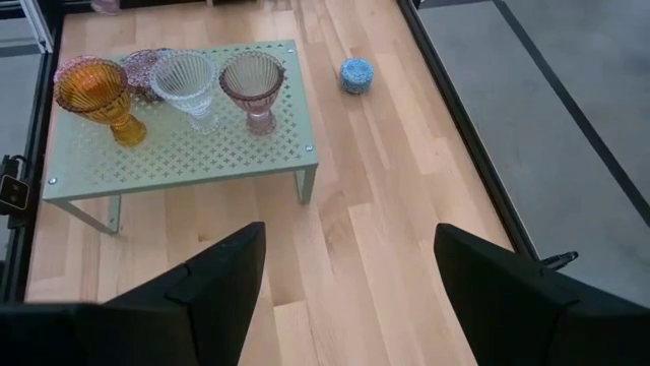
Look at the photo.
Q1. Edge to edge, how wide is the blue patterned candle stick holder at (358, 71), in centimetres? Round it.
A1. Something like 6 cm.

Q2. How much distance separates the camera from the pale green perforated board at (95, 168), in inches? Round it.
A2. 15 in, roughly.

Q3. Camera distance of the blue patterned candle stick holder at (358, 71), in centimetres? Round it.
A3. 61 cm, roughly.

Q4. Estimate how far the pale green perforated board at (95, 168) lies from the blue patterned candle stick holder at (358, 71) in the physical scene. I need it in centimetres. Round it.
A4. 44 cm

